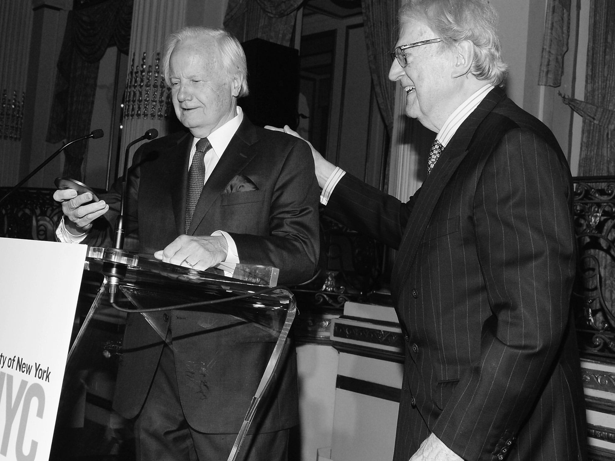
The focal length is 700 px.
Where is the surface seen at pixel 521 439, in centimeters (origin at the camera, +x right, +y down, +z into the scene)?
(41, 40, 134)

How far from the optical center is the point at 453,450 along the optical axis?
1.23 m

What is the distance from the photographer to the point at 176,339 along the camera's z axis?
1.35 meters

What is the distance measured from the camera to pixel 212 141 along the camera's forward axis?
192cm

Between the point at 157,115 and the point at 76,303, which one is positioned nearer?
the point at 76,303

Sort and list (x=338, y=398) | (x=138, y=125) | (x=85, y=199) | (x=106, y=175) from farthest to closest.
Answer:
1. (x=106, y=175)
2. (x=138, y=125)
3. (x=338, y=398)
4. (x=85, y=199)

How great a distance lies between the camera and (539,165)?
1286mm

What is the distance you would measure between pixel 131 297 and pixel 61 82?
8.81m

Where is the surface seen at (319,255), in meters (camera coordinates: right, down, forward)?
(0.03, 0.07, 1.86)

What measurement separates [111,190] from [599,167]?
3760 mm

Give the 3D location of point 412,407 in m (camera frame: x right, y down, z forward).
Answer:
(0.22, 0.38, 1.50)

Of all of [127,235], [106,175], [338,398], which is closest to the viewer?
[127,235]

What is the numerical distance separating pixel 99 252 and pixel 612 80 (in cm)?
458

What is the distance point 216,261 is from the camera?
142cm

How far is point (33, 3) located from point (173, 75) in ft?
27.6

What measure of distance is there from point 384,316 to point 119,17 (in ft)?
20.1

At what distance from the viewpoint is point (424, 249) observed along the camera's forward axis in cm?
143

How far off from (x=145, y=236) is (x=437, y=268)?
857mm

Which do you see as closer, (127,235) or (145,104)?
(127,235)

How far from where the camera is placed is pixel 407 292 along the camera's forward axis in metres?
1.46

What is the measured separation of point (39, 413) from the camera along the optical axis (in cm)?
110

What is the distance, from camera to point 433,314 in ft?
4.54

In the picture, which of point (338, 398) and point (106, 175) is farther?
point (106, 175)
